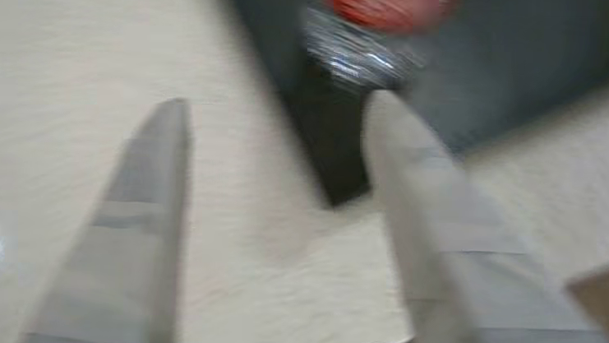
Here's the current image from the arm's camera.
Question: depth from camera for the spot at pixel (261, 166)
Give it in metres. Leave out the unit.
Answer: 0.30

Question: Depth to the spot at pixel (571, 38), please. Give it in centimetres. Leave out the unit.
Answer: 33

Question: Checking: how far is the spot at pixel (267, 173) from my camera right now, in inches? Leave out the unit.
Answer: 12

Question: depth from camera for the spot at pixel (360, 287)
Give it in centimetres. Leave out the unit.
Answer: 28

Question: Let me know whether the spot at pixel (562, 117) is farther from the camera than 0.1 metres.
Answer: yep

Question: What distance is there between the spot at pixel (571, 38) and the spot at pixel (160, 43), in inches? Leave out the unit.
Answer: 10

